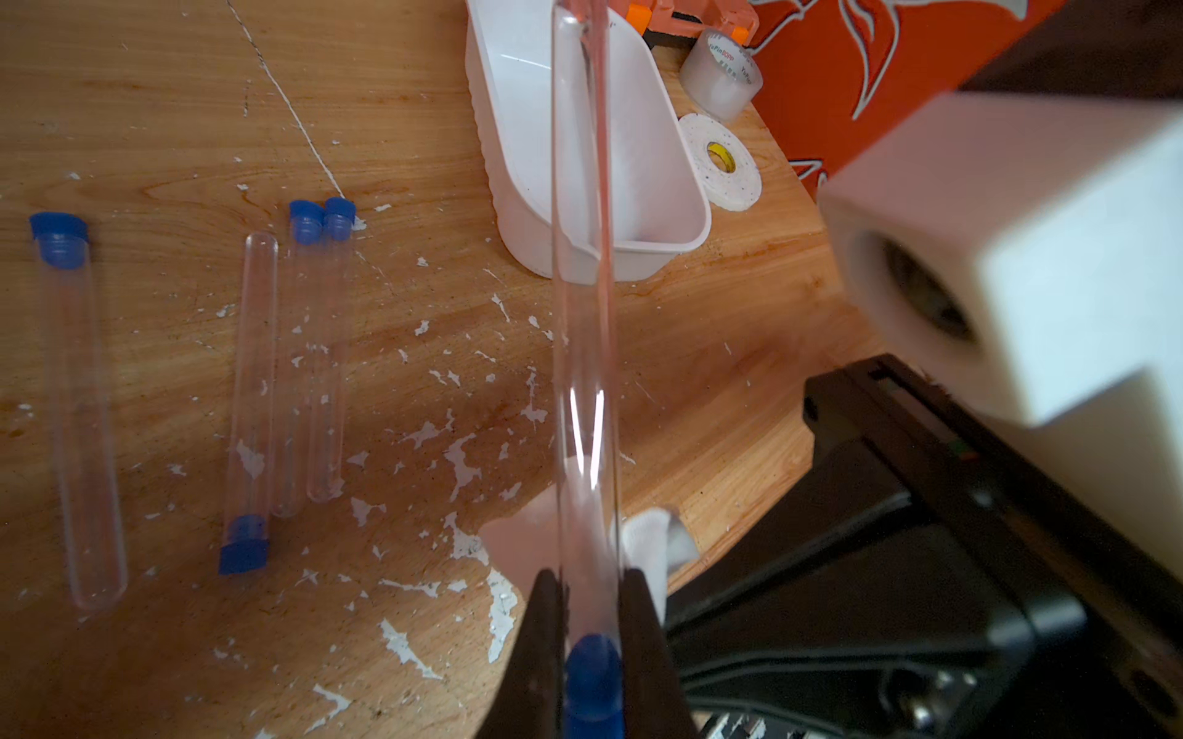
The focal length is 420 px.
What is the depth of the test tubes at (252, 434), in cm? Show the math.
True size ≈ 16.4 cm
Edges: (242, 573), (267, 233)
Size in pixels = √((267 - 242)² + (573 - 233)²) = 341 px
Distance = focal length × true size / size in pixels = 420 × 16.4 / 341 = 20.2 cm
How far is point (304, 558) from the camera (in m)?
0.189
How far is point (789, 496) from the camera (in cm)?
10.8
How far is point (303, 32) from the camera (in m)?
0.295
